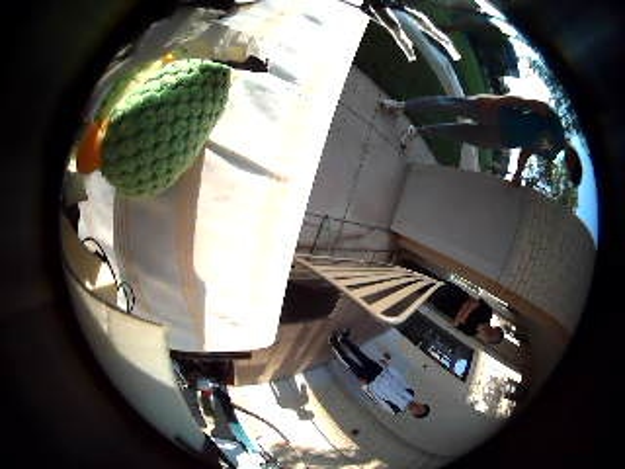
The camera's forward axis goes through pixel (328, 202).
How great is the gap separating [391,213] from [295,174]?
152.2 cm

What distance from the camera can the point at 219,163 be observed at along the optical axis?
82 mm

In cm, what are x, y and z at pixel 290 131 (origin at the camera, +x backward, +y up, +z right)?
(-10.1, 6.4, -2.7)

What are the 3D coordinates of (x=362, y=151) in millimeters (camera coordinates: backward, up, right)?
(-1045, 493, 277)

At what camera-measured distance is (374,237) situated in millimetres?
1411

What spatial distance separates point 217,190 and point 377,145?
1.28m

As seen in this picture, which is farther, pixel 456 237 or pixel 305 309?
pixel 456 237

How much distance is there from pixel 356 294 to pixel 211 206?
0.23 meters

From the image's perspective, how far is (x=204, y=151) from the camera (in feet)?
0.24

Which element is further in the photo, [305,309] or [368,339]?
[368,339]

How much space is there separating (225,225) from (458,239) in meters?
1.42

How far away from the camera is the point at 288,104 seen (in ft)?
0.30

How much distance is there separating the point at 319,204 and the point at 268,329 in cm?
87.1

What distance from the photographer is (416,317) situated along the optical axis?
12.335ft

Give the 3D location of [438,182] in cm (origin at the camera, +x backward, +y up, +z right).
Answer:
(-110.9, 30.4, 102.3)

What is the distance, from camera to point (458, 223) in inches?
36.91

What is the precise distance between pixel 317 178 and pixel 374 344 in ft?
13.30

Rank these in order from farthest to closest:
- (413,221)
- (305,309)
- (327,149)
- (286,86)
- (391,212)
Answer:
(391,212)
(413,221)
(327,149)
(305,309)
(286,86)

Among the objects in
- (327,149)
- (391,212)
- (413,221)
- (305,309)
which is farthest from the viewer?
(391,212)

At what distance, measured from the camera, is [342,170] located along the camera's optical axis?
1003mm

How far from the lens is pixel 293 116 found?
0.10 m

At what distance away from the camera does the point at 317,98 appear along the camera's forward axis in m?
0.10
